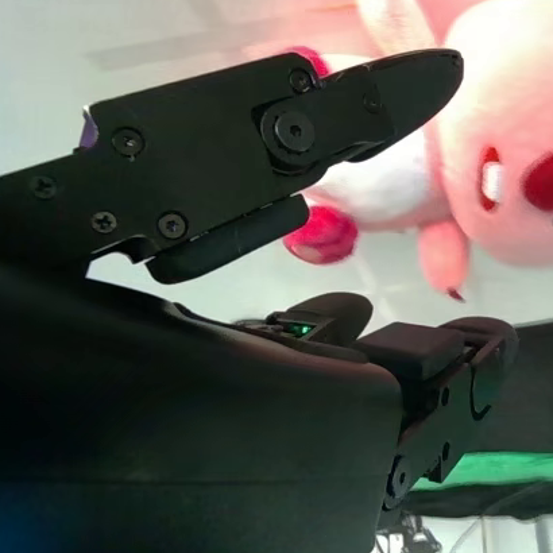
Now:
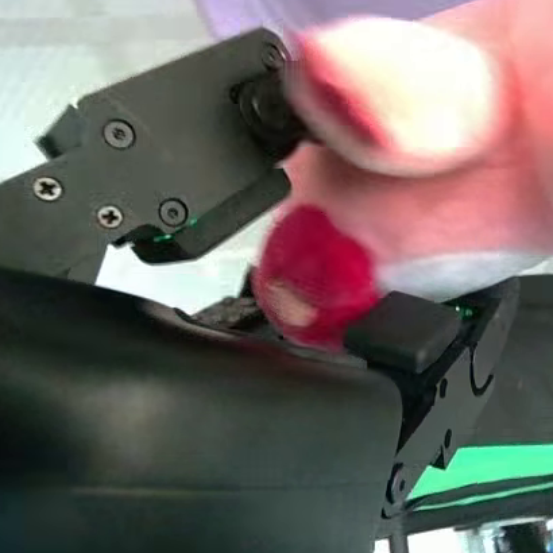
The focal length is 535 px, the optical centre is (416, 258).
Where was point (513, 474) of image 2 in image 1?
out of view
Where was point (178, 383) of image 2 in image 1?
on the gripper
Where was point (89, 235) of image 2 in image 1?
on the gripper
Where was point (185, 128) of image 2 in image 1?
moved
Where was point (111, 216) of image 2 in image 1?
on the gripper
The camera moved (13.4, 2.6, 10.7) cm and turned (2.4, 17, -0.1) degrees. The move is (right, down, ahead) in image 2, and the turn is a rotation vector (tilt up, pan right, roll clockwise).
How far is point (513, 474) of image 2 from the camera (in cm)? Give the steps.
Same point in image 1: out of view, so can't triangulate
Estimated depth: about 81.7 cm
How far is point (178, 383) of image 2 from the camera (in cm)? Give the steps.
Same point in image 1: it moves with the camera, so can't triangulate
Estimated depth: about 5.8 cm
